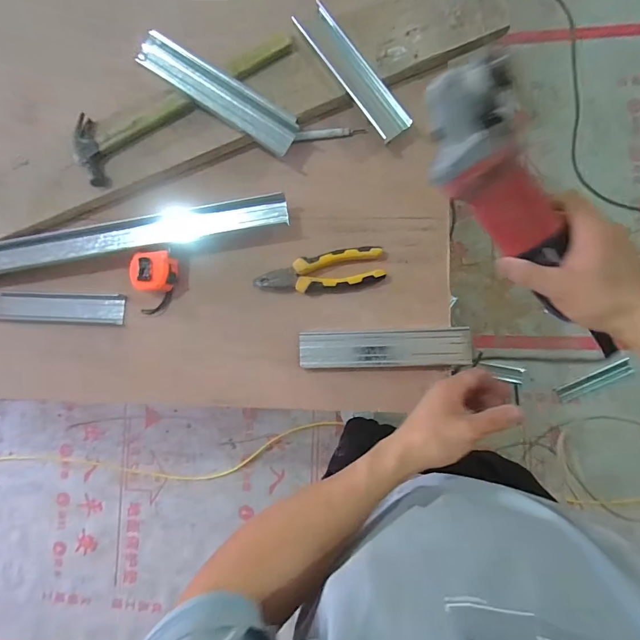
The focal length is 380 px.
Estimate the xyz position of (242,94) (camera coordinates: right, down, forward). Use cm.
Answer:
(-11.3, -32.7, 55.6)

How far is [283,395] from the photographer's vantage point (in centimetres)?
57.8

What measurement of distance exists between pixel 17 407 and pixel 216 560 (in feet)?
4.707

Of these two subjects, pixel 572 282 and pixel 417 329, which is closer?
pixel 572 282

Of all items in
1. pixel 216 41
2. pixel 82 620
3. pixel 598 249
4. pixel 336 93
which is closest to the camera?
pixel 598 249

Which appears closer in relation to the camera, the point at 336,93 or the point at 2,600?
the point at 336,93

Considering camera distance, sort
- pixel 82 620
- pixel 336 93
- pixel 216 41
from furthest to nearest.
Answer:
pixel 82 620 → pixel 216 41 → pixel 336 93

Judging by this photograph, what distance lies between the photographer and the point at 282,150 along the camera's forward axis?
56.8 centimetres

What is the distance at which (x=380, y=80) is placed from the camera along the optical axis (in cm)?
54.9

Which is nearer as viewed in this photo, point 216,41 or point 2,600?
point 216,41

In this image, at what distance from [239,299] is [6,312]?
0.393 m

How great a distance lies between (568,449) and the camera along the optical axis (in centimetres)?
120.5

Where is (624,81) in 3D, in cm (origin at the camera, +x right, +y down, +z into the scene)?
(94.0, -73.6, 119.0)

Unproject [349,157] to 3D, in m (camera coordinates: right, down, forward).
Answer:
(0.045, -0.249, 0.588)

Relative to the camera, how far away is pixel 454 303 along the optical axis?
1.278 metres

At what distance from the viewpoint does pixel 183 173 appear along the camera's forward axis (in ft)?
1.921

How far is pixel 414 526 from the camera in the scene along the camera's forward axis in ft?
1.044

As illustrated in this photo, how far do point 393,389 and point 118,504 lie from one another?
4.082 feet

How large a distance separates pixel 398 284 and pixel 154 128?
450 mm

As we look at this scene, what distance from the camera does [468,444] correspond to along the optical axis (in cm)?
38.0

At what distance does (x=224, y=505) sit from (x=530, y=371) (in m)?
1.114

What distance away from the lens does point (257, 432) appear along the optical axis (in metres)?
1.278

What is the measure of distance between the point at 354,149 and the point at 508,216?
325mm
